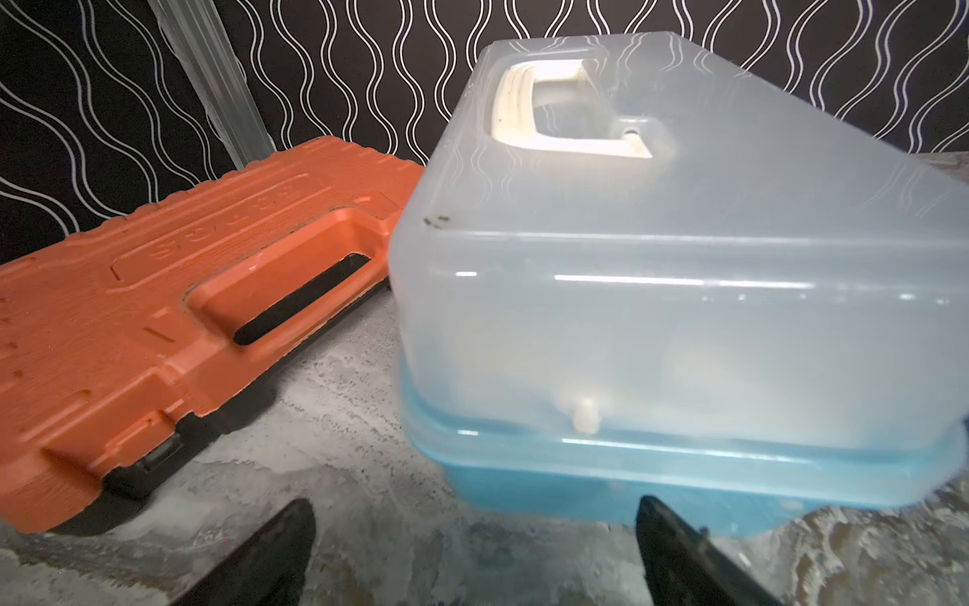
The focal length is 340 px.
Query: In the image from the wrist camera, what shift lines the gripper up on the white handle?
A: right 0.012 metres and up 0.078 metres
B: right 0.012 metres and down 0.078 metres
Result: A
Query: What advance is still needed to bring the fingertips level with the white handle?
A: 0.144 metres
B: 0.083 metres
C: 0.048 metres
D: 0.027 metres
Result: B
